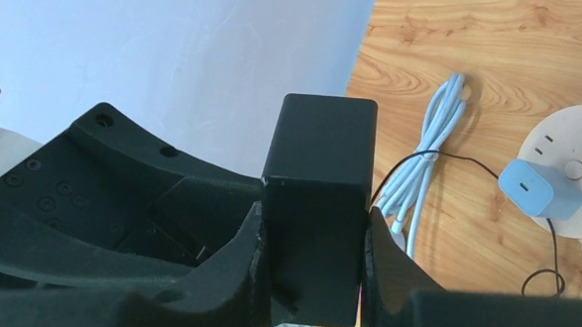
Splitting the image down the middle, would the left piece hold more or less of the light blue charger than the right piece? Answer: less
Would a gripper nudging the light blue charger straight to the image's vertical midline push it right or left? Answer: left
